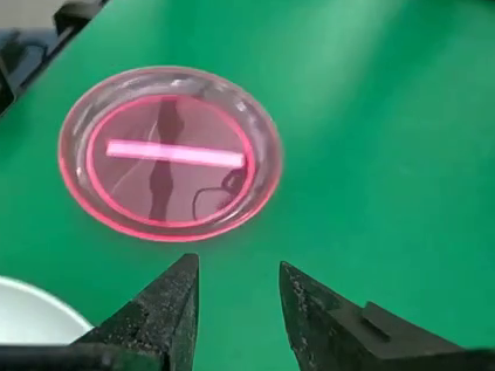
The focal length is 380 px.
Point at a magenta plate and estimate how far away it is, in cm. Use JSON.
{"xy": [170, 152], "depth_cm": 28.0}
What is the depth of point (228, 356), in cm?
20.8
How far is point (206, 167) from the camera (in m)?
0.276
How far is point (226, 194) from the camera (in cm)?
26.4
